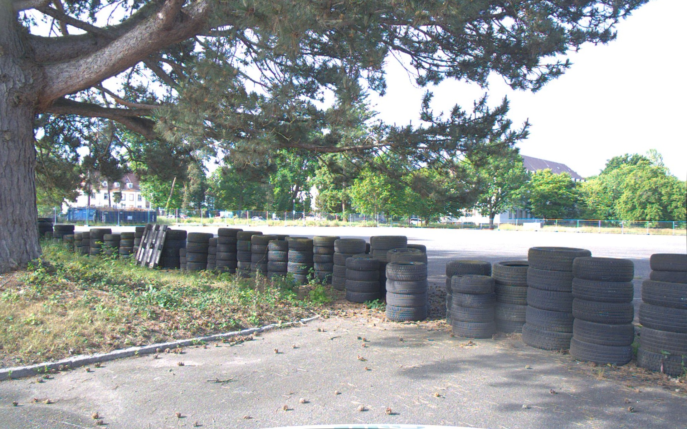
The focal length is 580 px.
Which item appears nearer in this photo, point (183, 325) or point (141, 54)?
point (183, 325)

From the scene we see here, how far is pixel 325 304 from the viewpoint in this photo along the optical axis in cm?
951

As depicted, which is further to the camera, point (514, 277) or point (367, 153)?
point (367, 153)

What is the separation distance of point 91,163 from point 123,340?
10.1m

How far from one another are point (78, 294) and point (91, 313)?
44.0 inches

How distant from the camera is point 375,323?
8.29 metres

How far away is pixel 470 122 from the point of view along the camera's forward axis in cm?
1123

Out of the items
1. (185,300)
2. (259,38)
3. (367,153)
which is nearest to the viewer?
(259,38)

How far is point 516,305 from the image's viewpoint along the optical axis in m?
7.62

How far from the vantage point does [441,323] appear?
8.34 meters

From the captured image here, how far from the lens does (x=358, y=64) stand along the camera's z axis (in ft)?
15.1

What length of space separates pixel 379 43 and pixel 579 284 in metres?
3.79

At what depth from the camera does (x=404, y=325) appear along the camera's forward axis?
8.17m

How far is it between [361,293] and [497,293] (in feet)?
9.97

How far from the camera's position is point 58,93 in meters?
8.82

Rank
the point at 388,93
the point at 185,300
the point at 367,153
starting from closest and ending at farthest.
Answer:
the point at 185,300 → the point at 367,153 → the point at 388,93

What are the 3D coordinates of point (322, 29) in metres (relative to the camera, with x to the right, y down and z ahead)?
(-0.18, -1.13, 3.79)

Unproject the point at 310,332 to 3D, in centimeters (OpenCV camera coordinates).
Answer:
(-52, 156, 776)

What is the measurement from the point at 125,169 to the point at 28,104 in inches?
278

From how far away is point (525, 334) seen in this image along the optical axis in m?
7.47

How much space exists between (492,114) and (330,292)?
4.69 m

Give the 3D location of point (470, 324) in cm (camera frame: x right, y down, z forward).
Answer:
(157, 140, 749)
